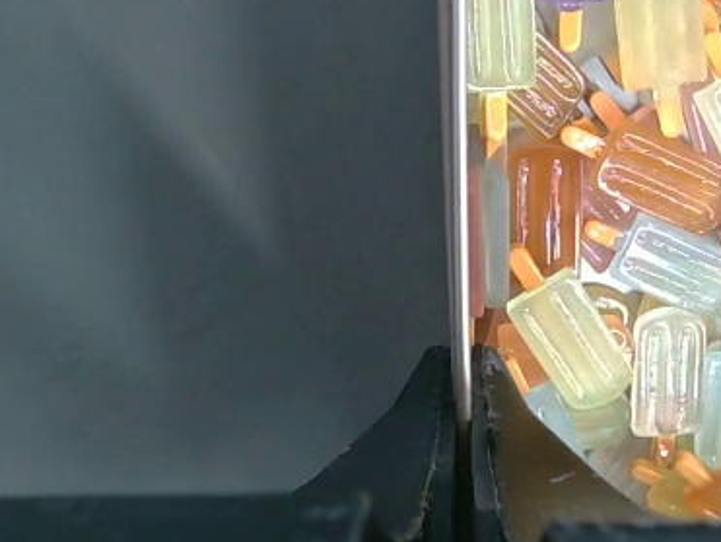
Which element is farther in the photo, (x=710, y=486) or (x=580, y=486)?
(x=710, y=486)

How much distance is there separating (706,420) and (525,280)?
4.8 centimetres

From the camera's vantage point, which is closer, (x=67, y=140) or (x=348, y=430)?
(x=67, y=140)

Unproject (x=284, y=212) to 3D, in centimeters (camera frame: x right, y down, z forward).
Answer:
(-1.4, -1.1, 14.8)

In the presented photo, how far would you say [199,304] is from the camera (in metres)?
0.14

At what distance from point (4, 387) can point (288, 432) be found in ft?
0.17

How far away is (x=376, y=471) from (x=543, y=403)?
6.8cm

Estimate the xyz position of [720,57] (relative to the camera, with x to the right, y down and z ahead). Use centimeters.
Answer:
(6.7, -4.0, 13.4)

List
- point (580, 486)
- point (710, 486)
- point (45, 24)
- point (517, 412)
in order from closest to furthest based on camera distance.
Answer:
point (580, 486) → point (517, 412) → point (45, 24) → point (710, 486)

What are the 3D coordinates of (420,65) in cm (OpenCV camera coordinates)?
(1.3, -4.2, 15.4)

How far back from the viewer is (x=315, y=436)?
6.22 inches

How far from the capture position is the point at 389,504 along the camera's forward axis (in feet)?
0.25

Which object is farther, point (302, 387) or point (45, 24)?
point (302, 387)

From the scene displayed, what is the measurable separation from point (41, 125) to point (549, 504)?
0.330 ft

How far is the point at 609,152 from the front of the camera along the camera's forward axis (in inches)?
5.48

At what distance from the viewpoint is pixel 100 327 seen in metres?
0.14

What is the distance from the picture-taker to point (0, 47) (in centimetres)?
12.6

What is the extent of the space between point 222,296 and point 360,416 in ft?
0.13

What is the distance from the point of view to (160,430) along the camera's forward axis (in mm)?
145

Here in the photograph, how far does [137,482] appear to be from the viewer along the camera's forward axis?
0.476ft

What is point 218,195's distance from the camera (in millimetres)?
142

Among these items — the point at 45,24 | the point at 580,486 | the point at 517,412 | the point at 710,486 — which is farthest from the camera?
the point at 710,486
